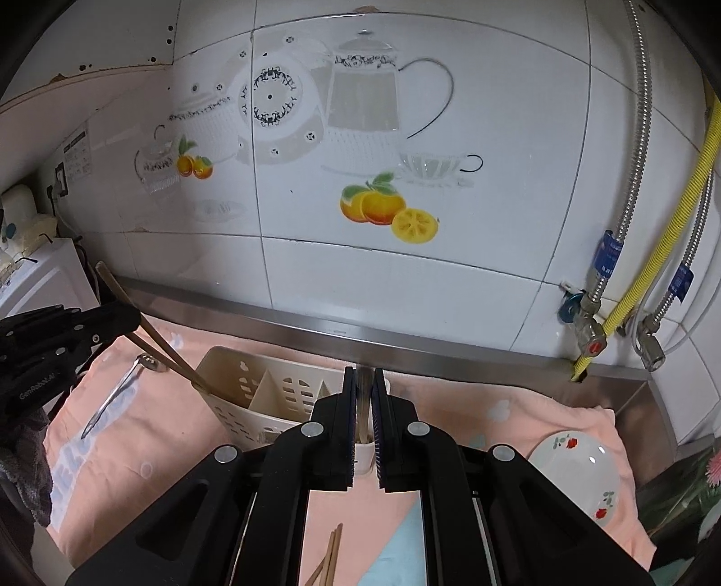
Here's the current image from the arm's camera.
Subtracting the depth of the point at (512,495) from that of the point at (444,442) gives 23mm.
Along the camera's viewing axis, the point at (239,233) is 316mm out.
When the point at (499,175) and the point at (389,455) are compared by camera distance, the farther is the point at (499,175).
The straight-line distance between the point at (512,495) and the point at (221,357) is 303mm.
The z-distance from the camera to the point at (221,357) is 282mm.
